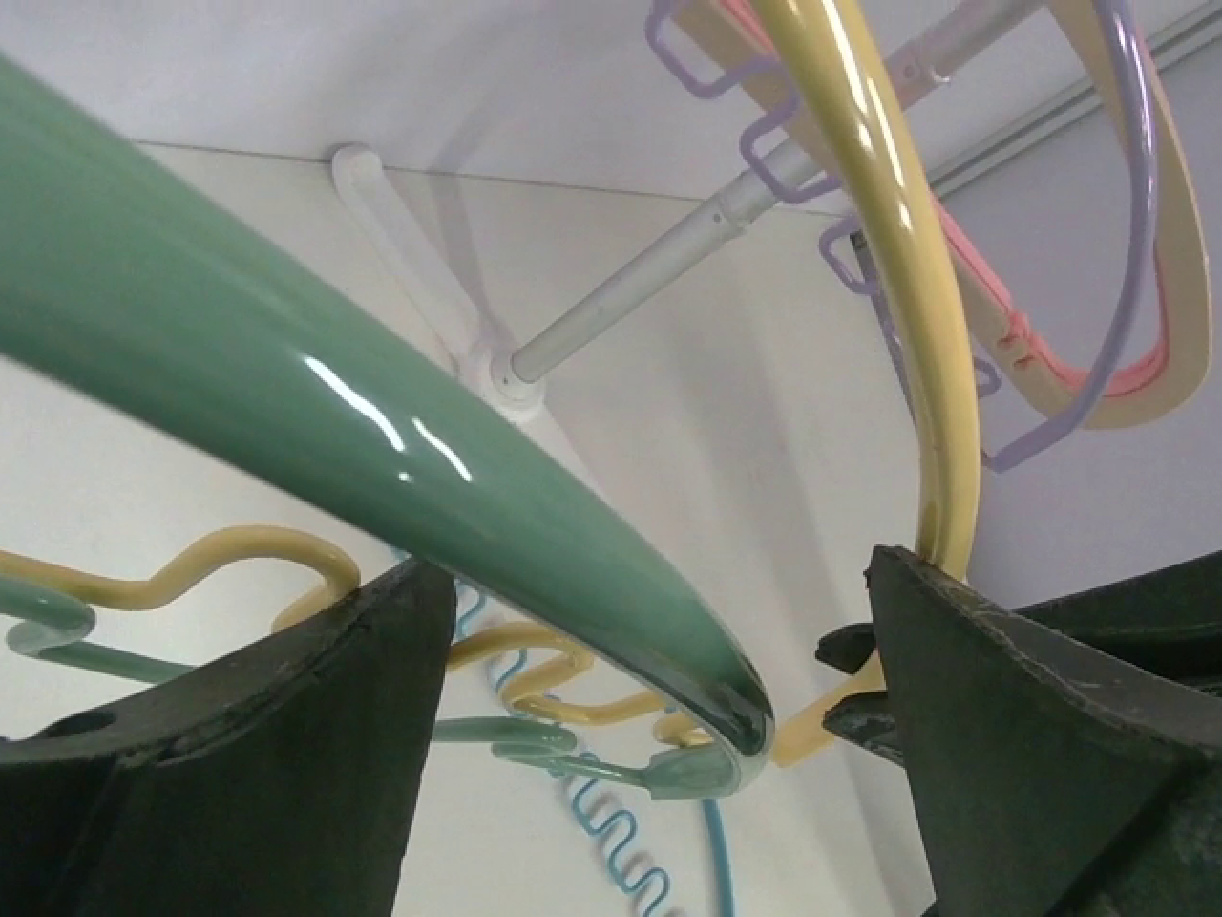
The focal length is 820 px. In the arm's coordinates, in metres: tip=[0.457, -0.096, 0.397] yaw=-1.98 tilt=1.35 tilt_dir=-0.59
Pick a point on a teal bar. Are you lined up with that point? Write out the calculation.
Teal bar: pixel (39, 239)
Where the gripper would land if it went straight down: (208, 725)
Error right in the picture: about -0.095 m
Error up in the picture: about -0.005 m, ignoring height (the point only appears above the landing spot because of the viewpoint)
Picture right, in the arm's axes = (cos(yaw), sin(yaw)) = (cos(-1.98), sin(-1.98)) = (-0.398, -0.917)
Picture up, in the arm's axes = (-sin(yaw), cos(yaw)) = (0.917, -0.398)
Move = error right * picture right + error up * picture up = -0.095 * (-0.398, -0.917) + (-0.005) * (0.917, -0.398) = (0.033, 0.089) m
New position = tip + move = (0.457, -0.096) + (0.033, 0.089) = (0.490, -0.007) m
Length of the move = sqrt(0.033^2 + 0.089^2) = 0.095 m
Lined up (within 0.02 m)? 0.095 >= 0.02, so no
